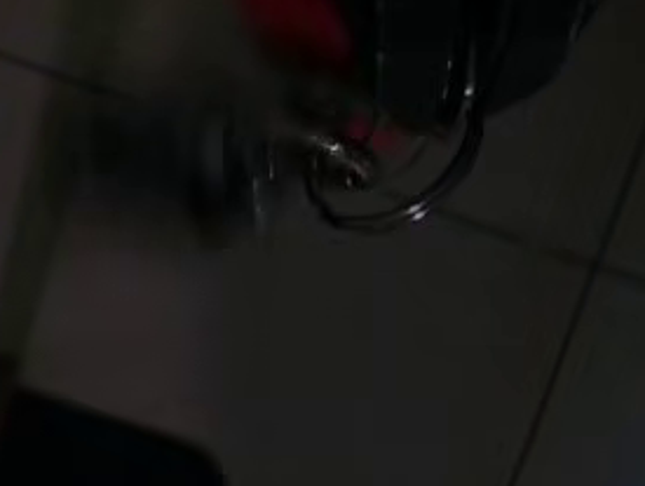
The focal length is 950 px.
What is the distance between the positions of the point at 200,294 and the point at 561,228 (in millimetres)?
272

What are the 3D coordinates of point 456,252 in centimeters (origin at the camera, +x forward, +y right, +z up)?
(71.4, 10.2, -0.7)

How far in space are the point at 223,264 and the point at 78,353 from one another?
0.125 metres

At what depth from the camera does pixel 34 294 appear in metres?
0.732

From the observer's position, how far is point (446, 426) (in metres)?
0.724

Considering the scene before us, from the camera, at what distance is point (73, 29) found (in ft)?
2.408

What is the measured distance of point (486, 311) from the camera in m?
0.718

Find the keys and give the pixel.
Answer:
(338,130)

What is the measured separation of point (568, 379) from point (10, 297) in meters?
0.427

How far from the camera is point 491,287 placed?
2.346 feet

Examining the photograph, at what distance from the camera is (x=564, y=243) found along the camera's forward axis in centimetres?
69.8

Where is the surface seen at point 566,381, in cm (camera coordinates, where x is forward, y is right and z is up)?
(73.2, 19.0, -10.7)

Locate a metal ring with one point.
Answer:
(388,184)

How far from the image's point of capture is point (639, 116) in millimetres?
702

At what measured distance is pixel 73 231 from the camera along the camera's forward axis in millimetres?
719

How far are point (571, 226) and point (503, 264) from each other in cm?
5.8

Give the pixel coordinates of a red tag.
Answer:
[284,1]
